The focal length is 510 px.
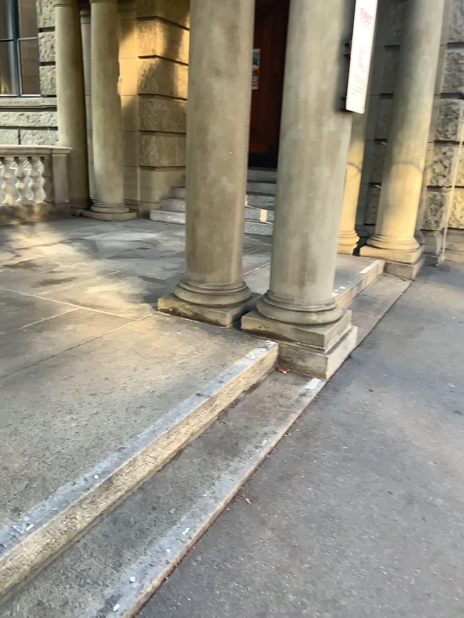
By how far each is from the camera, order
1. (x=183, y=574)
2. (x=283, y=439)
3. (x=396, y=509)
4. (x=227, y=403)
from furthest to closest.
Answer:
(x=227, y=403)
(x=283, y=439)
(x=396, y=509)
(x=183, y=574)

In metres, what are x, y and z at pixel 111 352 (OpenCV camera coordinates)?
(-0.68, 0.29, 2.92)

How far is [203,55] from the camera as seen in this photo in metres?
3.12

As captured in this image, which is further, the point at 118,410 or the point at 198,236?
the point at 198,236

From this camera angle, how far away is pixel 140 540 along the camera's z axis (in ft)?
5.87

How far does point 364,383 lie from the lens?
3.14 m

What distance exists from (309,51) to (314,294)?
141cm

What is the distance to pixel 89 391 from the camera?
8.12 feet

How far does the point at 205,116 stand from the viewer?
322 centimetres

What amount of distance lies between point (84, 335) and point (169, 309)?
64cm

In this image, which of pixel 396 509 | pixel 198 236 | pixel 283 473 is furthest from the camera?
pixel 198 236

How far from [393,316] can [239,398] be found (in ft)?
6.74

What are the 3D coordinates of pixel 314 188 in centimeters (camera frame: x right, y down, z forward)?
(49, -68, 306)

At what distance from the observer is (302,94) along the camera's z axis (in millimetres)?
2945

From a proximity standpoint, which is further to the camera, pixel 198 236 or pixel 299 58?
pixel 198 236

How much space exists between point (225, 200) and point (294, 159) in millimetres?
573

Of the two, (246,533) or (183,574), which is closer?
(183,574)

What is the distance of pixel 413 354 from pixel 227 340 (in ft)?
4.49

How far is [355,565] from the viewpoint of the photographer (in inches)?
71.1

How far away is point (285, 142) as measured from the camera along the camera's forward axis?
10.1 ft

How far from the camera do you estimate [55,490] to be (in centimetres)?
178

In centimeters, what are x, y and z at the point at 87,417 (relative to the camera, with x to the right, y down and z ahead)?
(-63, 50, 224)

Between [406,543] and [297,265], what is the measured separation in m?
1.74
